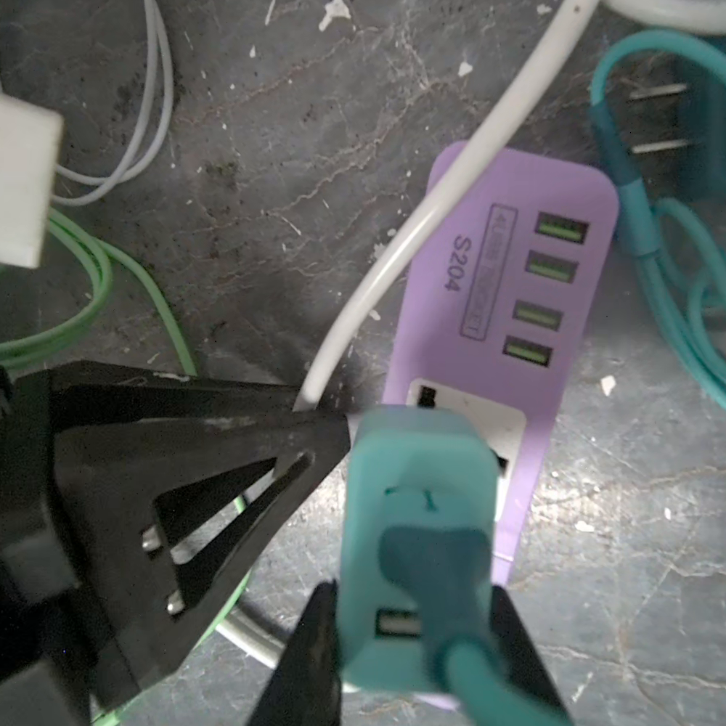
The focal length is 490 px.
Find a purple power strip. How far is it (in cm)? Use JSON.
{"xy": [486, 263], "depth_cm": 13.0}
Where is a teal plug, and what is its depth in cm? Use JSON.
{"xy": [418, 489], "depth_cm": 8.0}
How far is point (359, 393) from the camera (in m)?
0.18
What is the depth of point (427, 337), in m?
0.14
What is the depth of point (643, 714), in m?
0.17
